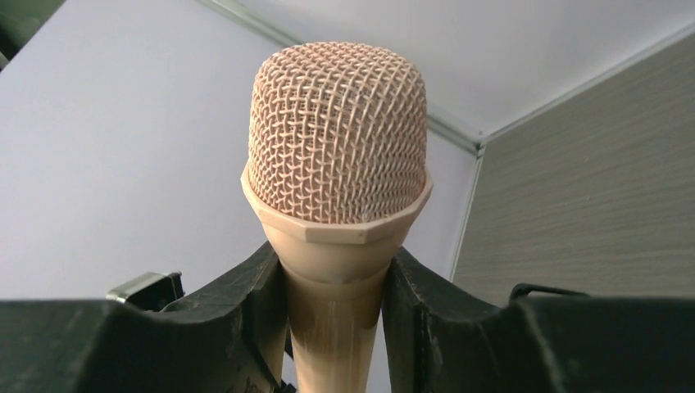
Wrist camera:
Camera distance of the point at (214, 313)?
(1) 7.0 centimetres
(2) 2.2 centimetres
(3) 12.7 centimetres
(4) 3.9 centimetres
1
the depth at the point at (112, 20)?
(1) 71.0 centimetres
(2) 105.0 centimetres
1
Can you measure the point at (424, 301) to the point at (214, 313)?
(1) 7.9 centimetres
(2) 2.6 centimetres
(3) 1.5 centimetres
(4) 4.5 centimetres
4
What depth does the camera see the point at (411, 135) at?
(1) 5.6 centimetres
(2) 8.5 centimetres
2
How far does the point at (25, 84) lie from the point of view of this shot?
(1) 63.5 centimetres
(2) 30.7 centimetres
(3) 44.2 centimetres
(4) 21.4 centimetres
1
Who is nearer to the camera, the point at (424, 301) or the point at (101, 58)?
(1) the point at (424, 301)
(2) the point at (101, 58)
1
i need the depth for the point at (70, 146)
(1) 20.0 centimetres
(2) 63.5 centimetres
(3) 35.7 centimetres
2
